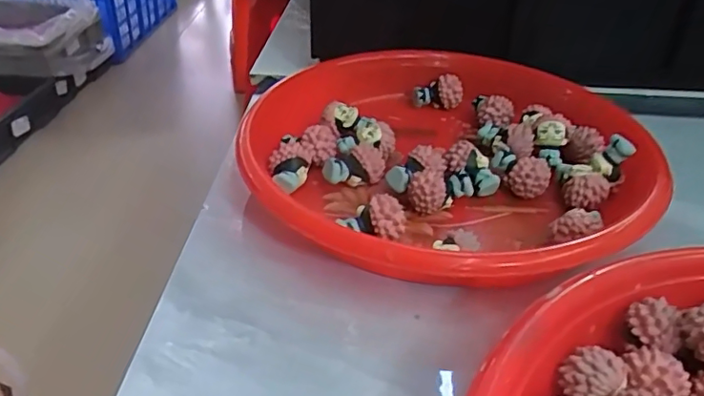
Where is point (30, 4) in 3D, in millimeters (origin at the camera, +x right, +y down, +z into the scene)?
(-1314, -790, 2365)

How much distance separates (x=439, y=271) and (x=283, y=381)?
0.216 ft

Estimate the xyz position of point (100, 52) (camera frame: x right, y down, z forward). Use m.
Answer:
(-1.046, -0.603, 2.406)

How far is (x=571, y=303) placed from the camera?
18.9cm

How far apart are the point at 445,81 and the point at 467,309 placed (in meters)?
0.166

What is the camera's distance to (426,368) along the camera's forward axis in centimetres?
19.7

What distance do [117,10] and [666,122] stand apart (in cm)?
263.0

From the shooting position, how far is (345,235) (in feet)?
0.701

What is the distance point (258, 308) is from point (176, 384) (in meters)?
0.041

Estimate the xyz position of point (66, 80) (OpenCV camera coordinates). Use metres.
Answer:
(-1.036, -0.426, 2.097)

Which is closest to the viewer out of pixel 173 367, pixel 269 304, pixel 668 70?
pixel 173 367

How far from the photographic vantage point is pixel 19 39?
2.073m

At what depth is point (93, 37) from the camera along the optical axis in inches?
93.83

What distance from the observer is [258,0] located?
1.749 m

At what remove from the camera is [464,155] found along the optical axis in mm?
276

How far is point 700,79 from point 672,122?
5.1 centimetres

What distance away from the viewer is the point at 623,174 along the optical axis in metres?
0.274

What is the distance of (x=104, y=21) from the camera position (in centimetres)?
244.0

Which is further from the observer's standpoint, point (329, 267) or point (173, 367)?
point (329, 267)

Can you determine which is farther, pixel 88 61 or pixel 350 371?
pixel 88 61

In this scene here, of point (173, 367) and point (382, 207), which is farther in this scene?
point (382, 207)

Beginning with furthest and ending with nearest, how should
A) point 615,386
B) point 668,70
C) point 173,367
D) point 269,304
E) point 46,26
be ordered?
point 46,26
point 668,70
point 269,304
point 173,367
point 615,386

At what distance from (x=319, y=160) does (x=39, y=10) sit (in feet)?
8.287
